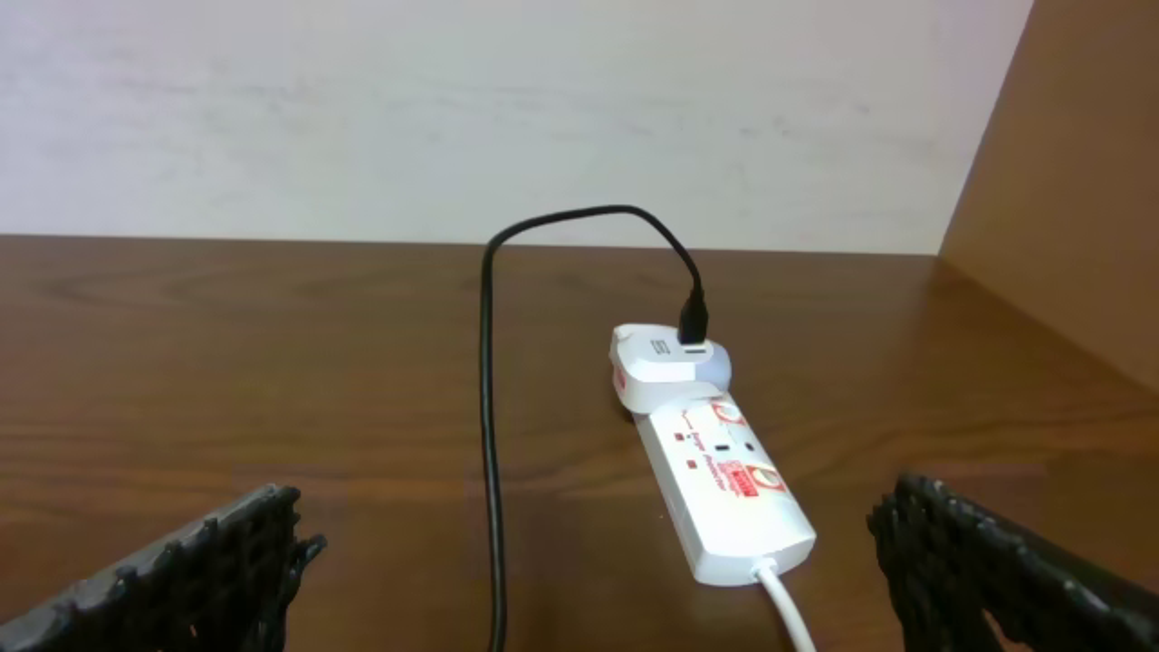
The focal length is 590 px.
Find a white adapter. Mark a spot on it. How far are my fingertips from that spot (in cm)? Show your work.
Where the fingertips would meet: pixel (572, 539), depth ≈ 9.5 cm
White adapter: pixel (747, 533), depth ≈ 28.0 cm
Ahead = object depth - fingertip depth = 28.0 - 9.5 = 18.5 cm
Right of the fingertips ≈ 8.3 cm
Down from the fingertips ≈ 6.5 cm
Distance = sqrt(ahead^2 + right^2 + down^2) = sqrt(18.5^2 + 8.3^2 + 6.5^2) = 21.3 cm
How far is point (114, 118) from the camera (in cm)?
51.3
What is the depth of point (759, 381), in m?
0.44
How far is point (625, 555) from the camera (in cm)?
29.3
